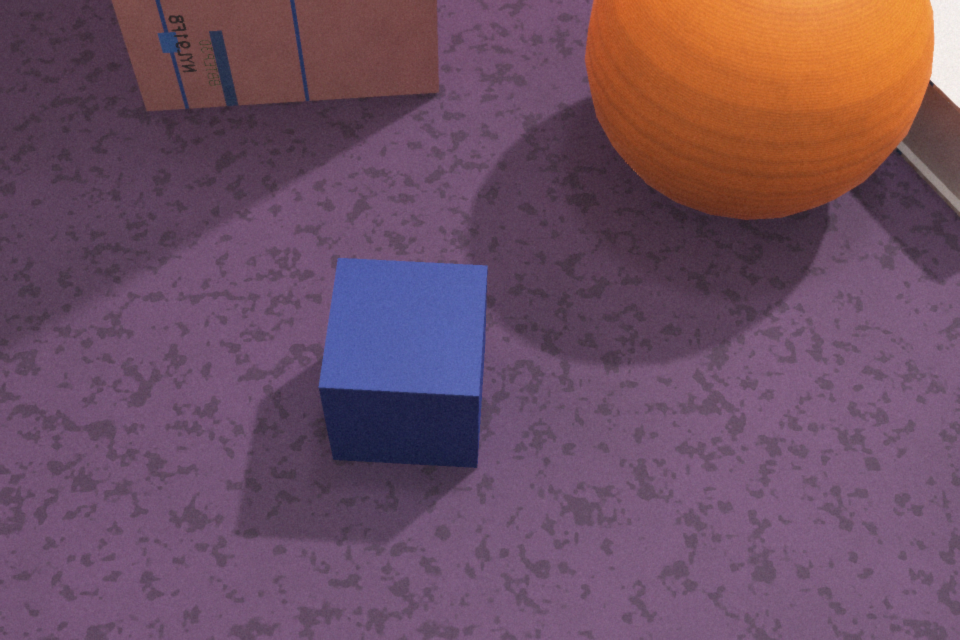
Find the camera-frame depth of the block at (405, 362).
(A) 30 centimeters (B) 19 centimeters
(B)
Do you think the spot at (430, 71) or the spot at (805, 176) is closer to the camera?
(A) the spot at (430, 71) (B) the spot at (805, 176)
(B)
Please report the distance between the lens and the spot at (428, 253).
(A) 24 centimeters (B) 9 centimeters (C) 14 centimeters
(A)
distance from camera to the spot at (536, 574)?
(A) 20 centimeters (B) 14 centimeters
(A)
